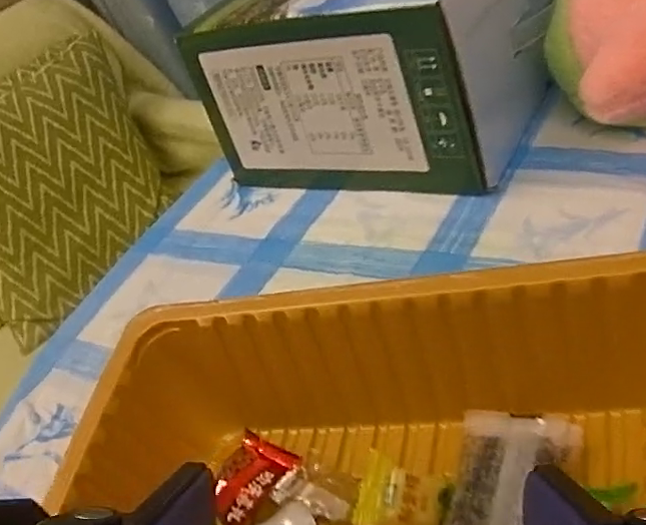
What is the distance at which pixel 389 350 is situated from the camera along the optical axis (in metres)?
0.314

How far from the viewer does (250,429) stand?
0.363 m

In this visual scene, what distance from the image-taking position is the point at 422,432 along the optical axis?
325 mm

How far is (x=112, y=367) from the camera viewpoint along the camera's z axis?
0.336 m

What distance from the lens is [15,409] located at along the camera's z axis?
1.445ft

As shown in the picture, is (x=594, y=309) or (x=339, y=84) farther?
(x=339, y=84)

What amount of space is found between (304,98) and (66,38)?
944mm

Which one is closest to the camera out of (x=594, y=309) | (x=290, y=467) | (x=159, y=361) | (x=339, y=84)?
(x=594, y=309)

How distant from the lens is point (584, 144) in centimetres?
45.6

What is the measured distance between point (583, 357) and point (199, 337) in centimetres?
17.1

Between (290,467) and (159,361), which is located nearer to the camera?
(290,467)

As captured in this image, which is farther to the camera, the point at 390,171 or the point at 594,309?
the point at 390,171

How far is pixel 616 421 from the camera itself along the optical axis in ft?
0.951

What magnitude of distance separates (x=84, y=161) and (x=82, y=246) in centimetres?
13.5

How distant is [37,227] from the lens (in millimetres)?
1108

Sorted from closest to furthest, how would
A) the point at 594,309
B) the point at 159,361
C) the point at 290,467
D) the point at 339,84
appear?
the point at 594,309, the point at 290,467, the point at 159,361, the point at 339,84

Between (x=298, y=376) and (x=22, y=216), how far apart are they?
2.928 ft

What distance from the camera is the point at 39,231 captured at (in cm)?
111.1

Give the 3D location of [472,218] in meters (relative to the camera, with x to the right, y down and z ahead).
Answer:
(0.087, -0.026, 0.434)

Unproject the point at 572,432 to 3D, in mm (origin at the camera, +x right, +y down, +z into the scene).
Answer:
(98, 67, 279)

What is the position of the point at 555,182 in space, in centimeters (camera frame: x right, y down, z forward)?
(13.9, -4.9, 43.5)

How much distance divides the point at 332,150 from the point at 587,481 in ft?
0.925

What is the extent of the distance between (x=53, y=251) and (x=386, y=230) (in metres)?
0.814
